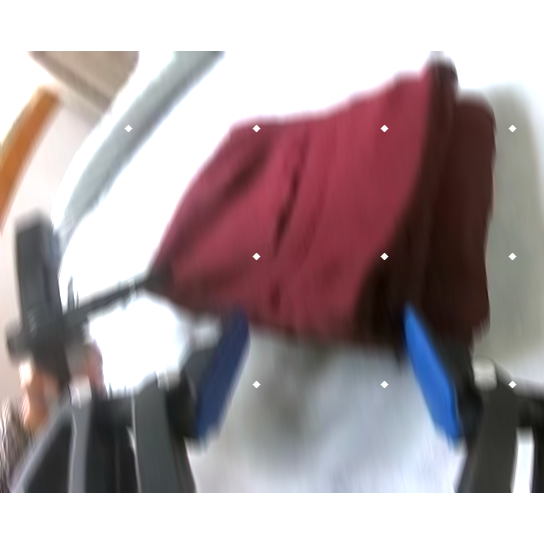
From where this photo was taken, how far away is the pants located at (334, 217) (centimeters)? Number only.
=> 17.2
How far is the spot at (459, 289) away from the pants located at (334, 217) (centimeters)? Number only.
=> 7.8
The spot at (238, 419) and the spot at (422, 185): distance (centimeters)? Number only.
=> 23.9
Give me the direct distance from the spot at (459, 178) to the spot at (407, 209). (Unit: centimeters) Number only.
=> 4.5
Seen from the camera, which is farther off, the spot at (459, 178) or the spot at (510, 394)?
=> spot at (459, 178)
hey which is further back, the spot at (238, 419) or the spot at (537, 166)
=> spot at (238, 419)
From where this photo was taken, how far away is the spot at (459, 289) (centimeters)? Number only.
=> 13.6
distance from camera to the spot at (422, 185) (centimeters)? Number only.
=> 13.9
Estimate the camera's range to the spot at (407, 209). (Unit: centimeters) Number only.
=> 13.8
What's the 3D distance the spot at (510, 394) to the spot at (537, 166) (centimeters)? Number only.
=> 17.6
